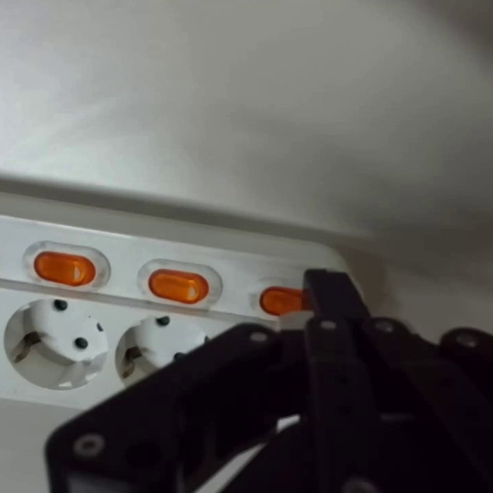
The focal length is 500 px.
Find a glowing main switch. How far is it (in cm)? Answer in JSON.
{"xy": [67, 269], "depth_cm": 18.5}
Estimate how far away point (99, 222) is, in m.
0.191
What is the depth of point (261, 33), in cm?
19.3
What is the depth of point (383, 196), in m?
0.215
